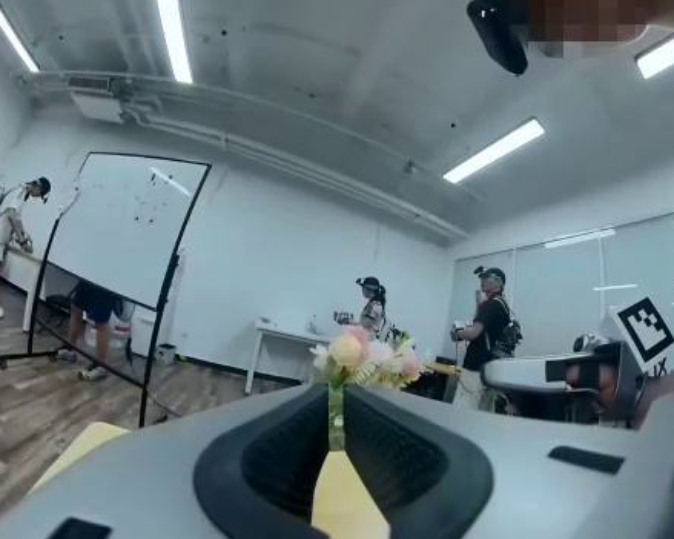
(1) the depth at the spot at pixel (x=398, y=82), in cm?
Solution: The camera is 241.4 centimetres from the spot at pixel (x=398, y=82).
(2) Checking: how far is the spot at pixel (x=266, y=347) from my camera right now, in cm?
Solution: It's 296.2 centimetres away.
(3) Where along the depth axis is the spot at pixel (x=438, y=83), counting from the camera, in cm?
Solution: Close to 226.6 centimetres.
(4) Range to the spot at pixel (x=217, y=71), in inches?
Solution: It's about 96.3 inches away.
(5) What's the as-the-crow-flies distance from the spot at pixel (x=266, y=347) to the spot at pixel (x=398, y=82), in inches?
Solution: I get 152.3 inches.
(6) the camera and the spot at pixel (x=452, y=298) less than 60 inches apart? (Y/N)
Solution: N
